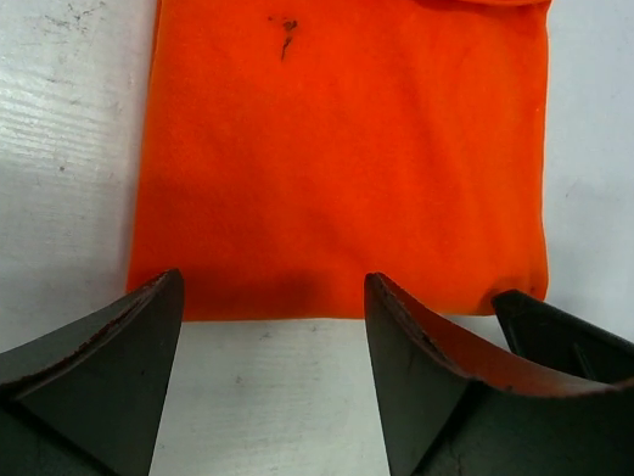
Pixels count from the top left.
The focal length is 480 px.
What's the camera depth reading for the surface at (465,66) in cm? Number only. -> 23.8
What's the extra depth of the surface at (371,202) beyond the surface at (87,27) in cm? Number only. -> 6.5
Is the surface at (511,240) in front of the surface at (49,320), as seen from the camera? -> No.
What is the distance between the camera and the surface at (164,12) in cm? Number only. -> 15.5
camera to the surface at (473,285) distance pls
Give it in cm. Number only. -> 24.7
